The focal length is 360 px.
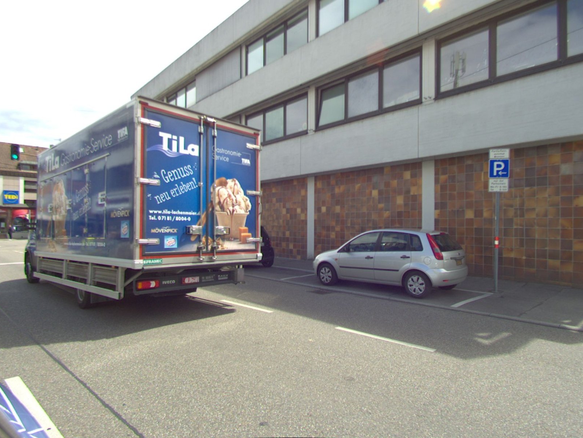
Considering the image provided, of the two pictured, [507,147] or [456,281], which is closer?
[456,281]

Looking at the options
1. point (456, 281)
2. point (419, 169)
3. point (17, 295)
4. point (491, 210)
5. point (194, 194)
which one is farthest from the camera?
point (419, 169)

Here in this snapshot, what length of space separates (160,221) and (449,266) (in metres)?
5.74

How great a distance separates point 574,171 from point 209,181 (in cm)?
850

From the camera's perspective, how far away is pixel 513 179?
27.0ft

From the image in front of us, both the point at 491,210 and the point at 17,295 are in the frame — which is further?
the point at 491,210

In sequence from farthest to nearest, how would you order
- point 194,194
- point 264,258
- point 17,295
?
1. point 17,295
2. point 264,258
3. point 194,194

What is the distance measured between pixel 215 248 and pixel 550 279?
829 centimetres

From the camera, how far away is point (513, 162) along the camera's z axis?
819 centimetres

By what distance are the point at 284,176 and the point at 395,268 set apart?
3579 millimetres

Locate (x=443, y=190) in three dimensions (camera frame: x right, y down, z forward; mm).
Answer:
(4529, -827, 10800)

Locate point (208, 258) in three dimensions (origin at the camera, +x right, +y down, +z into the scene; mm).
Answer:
(-1107, 512, 4877)

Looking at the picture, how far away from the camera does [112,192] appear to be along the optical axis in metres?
5.51

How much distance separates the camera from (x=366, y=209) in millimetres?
12987

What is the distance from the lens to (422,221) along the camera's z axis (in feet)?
37.2

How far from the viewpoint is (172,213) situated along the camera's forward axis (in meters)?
4.47

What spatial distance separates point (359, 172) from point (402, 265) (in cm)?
595

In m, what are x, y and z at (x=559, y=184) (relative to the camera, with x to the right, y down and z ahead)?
(6.38, -0.80, 8.62)

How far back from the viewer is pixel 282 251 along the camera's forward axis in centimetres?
599

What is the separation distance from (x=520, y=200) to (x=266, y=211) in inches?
282

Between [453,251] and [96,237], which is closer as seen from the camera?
[96,237]

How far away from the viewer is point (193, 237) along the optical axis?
465 cm

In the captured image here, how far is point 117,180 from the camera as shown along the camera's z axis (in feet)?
17.7
